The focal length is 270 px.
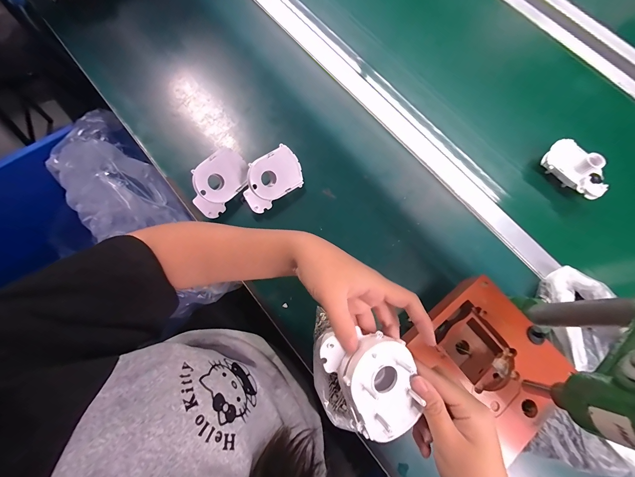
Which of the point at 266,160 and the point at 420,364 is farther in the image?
the point at 266,160

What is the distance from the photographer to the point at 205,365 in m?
0.27

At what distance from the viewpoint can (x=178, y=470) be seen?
0.664ft

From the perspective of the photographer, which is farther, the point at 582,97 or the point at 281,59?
the point at 582,97

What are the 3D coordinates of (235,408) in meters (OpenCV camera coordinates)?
(-0.077, 0.160, 0.258)

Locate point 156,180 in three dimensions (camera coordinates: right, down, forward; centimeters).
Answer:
(-28.3, -10.2, 48.2)

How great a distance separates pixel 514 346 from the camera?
1.054 ft

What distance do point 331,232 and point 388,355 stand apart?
223 millimetres

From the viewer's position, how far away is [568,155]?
43.9cm

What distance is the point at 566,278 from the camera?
386 mm

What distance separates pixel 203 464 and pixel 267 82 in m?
0.54

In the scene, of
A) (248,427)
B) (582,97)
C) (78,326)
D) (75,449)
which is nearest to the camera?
(75,449)

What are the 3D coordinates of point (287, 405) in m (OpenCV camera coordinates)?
(-0.039, 0.219, 0.359)

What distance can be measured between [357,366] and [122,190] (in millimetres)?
395

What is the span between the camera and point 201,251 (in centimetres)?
29.8

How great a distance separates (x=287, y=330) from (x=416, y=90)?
103.9cm

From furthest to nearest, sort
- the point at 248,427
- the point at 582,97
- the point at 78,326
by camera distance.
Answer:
the point at 582,97 > the point at 248,427 > the point at 78,326

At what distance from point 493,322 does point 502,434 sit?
11.4cm

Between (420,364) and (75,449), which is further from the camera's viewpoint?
(420,364)

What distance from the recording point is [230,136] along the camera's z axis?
0.47m

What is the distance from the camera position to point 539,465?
1.122 ft

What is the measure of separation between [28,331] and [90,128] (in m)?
0.58

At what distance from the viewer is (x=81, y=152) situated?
466mm
